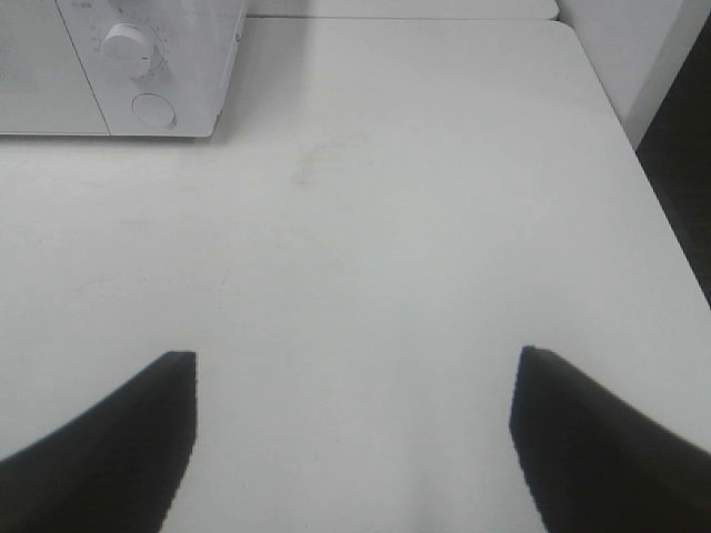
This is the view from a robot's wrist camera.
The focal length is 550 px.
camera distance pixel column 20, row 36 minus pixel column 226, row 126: -11.2 cm
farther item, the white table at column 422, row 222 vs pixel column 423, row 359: the white table at column 422, row 222
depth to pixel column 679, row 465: 7.4 cm
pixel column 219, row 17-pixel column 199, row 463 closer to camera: pixel column 199, row 463
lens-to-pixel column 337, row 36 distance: 65.5 cm
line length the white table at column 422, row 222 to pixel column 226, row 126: 22.3 cm
